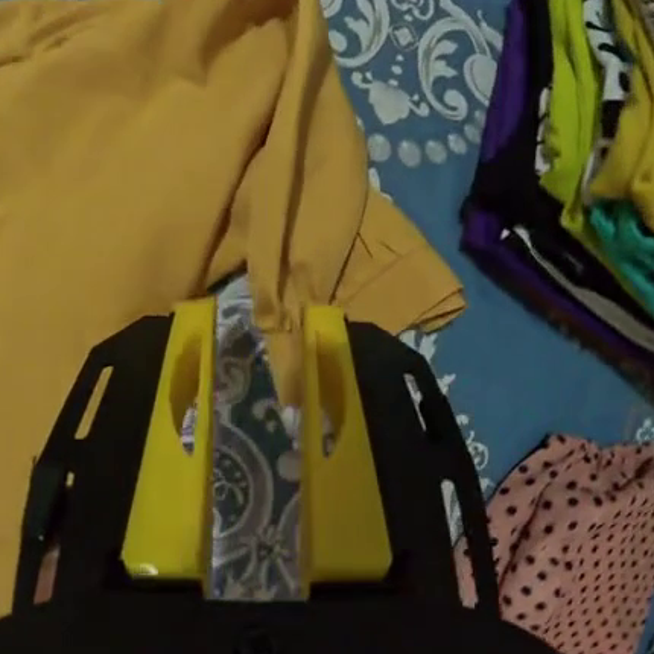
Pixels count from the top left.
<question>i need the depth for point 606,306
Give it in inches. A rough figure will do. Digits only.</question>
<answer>12</answer>
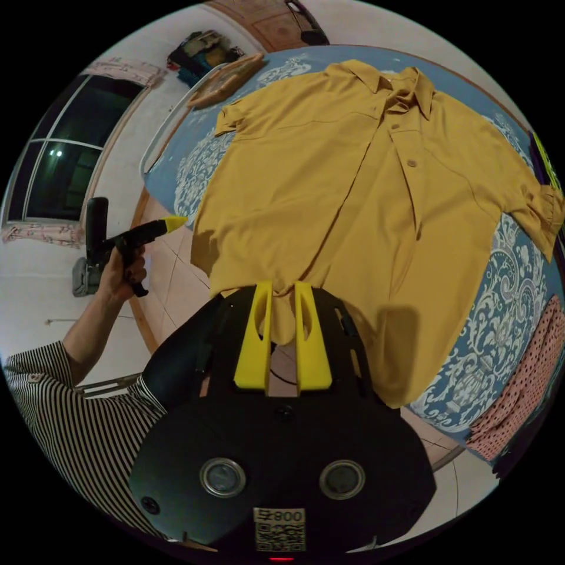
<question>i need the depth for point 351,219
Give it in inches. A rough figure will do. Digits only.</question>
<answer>11</answer>
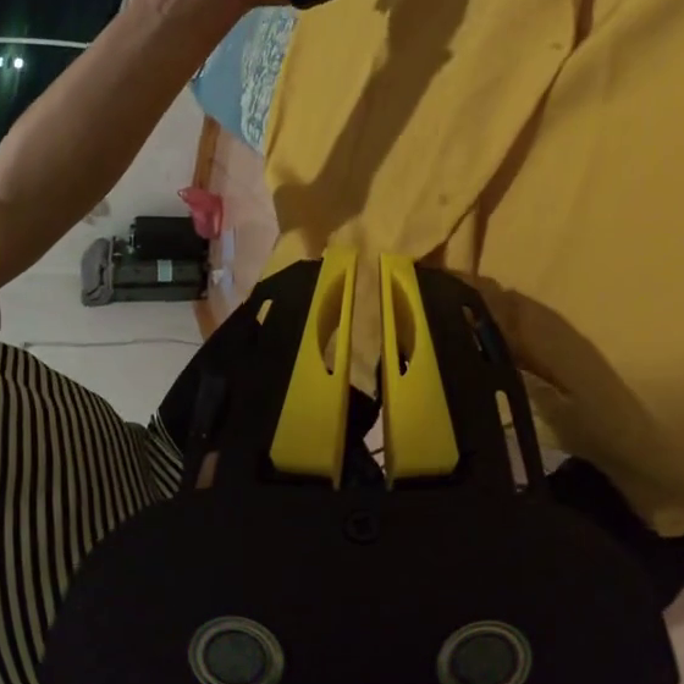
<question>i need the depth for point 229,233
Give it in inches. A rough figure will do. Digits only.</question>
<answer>117</answer>
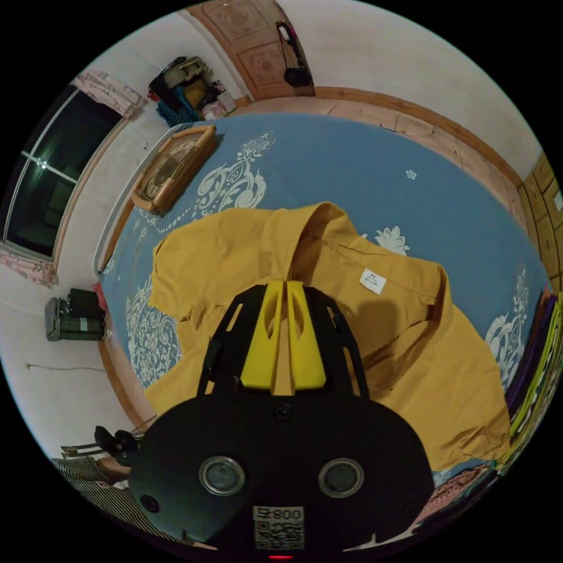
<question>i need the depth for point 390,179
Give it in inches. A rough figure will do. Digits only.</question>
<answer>11</answer>
